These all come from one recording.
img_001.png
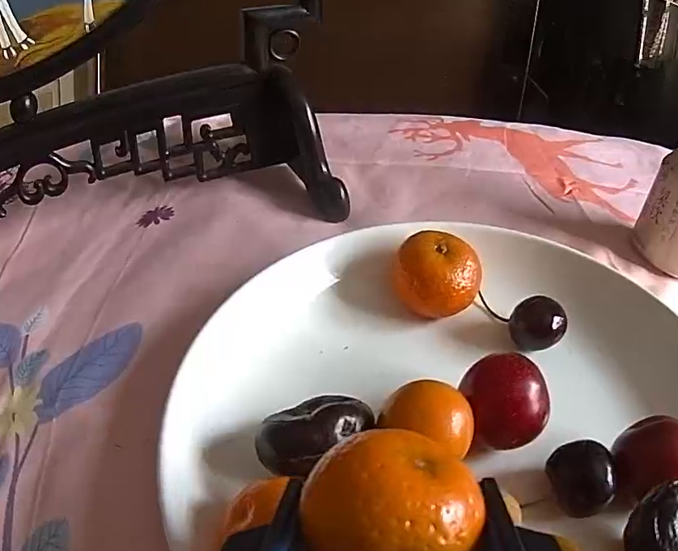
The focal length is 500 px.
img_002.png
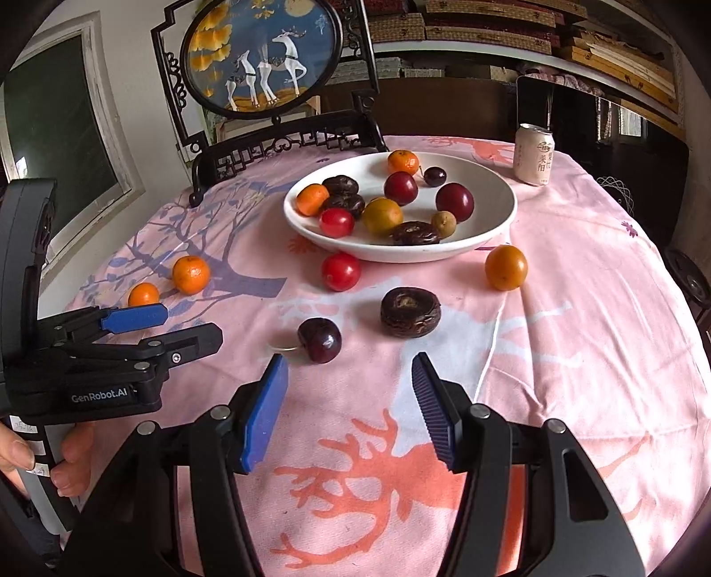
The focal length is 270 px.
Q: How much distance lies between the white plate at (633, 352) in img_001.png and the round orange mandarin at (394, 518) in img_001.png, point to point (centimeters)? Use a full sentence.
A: A straight line from the white plate at (633, 352) in img_001.png to the round orange mandarin at (394, 518) in img_001.png would be 20.0cm long.
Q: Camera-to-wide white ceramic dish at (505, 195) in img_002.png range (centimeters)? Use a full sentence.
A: The wide white ceramic dish at (505, 195) in img_002.png sits 25.2cm from the camera.
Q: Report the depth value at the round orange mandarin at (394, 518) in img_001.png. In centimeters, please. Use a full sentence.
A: The camera depth at the round orange mandarin at (394, 518) in img_001.png is 8.5cm.
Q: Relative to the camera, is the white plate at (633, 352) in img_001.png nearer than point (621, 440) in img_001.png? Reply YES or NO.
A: NO
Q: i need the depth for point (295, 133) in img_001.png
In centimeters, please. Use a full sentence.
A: The picture puts point (295, 133) in img_001.png at a depth of 32.9cm.
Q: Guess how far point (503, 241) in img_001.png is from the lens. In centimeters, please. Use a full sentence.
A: The estimated depth of point (503, 241) in img_001.png from the camera is 26.6cm.
